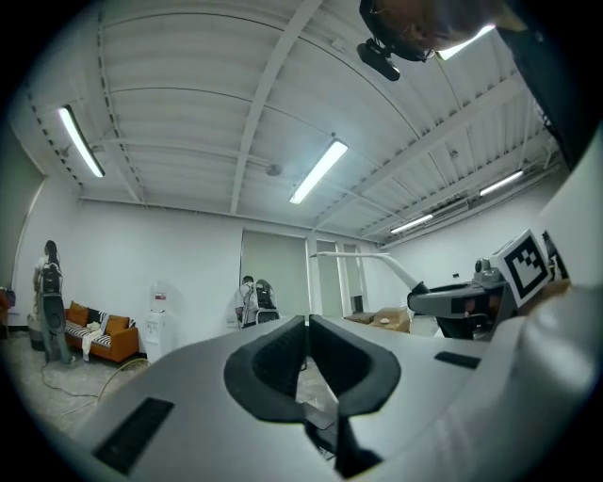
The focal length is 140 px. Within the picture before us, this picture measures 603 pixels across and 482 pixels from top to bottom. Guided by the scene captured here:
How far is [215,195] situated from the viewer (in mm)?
2255

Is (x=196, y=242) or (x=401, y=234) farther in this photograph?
(x=401, y=234)

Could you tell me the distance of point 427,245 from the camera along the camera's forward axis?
360.1cm

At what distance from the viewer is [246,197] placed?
2430 millimetres

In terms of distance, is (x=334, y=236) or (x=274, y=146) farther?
(x=334, y=236)

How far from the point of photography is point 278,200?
2.634 meters

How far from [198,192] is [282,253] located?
2069mm

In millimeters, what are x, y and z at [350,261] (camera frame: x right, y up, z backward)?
(1401, -565, -4072)

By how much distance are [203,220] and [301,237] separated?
2218mm

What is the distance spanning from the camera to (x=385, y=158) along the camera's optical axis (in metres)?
1.711

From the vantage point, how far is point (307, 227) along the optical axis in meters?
3.294

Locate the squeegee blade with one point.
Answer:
(363, 256)

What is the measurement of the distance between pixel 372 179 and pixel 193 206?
3155 millimetres

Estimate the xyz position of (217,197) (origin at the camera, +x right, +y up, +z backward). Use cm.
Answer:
(-158.4, 82.8, -230.9)

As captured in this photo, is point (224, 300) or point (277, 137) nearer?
point (277, 137)

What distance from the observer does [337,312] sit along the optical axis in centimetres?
332.0

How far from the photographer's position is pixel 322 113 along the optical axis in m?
1.160

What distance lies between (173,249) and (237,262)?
3.933 feet
